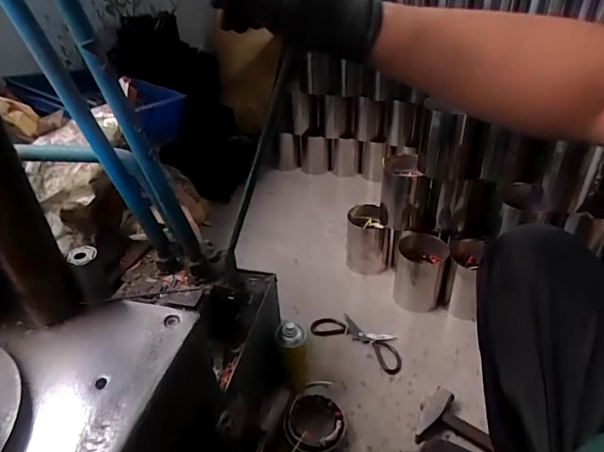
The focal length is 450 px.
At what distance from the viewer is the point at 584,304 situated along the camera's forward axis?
1.667ft

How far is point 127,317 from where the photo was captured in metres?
0.56

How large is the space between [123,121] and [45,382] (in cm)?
32.0

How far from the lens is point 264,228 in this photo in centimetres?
145.5

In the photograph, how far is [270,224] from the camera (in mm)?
1483

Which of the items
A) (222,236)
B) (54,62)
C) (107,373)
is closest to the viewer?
(107,373)

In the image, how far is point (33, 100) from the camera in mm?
1068

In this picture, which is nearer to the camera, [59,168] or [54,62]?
[54,62]

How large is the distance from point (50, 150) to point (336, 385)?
2.315 ft

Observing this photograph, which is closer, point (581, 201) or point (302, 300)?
point (581, 201)

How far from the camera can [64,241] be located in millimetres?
731

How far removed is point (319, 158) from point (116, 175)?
1208mm

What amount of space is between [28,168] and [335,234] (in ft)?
2.90

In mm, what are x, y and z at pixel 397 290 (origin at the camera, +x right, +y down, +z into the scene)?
(252, 170, 1199)

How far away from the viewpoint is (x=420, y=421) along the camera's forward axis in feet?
2.92

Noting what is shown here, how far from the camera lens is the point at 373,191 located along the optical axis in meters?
1.71

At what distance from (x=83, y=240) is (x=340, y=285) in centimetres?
70.4

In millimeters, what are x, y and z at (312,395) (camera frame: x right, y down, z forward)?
(22, 343, 916)

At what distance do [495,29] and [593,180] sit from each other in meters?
0.66

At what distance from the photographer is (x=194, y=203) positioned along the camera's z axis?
4.831 feet

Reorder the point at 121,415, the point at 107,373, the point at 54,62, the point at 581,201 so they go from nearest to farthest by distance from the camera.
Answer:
the point at 121,415
the point at 107,373
the point at 54,62
the point at 581,201

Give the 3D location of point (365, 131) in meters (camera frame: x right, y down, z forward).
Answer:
(0.223, -0.331, 1.587)

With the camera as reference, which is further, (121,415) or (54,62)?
(54,62)
